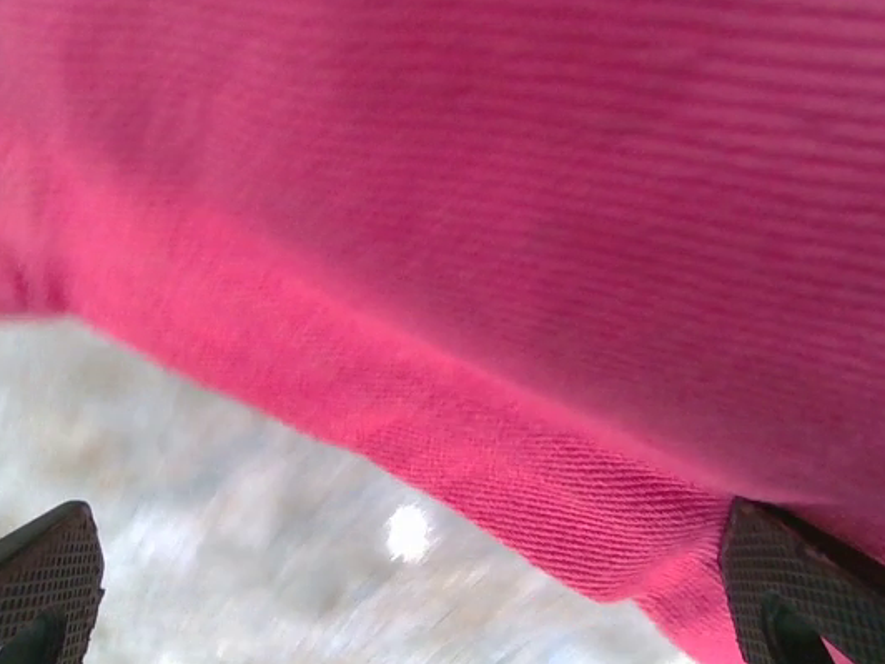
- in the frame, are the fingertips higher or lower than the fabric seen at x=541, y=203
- lower
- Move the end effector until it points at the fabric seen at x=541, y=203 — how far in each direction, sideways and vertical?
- 14 mm right; 50 mm up
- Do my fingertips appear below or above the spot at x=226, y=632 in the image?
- above
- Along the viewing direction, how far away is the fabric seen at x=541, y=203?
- 74 mm
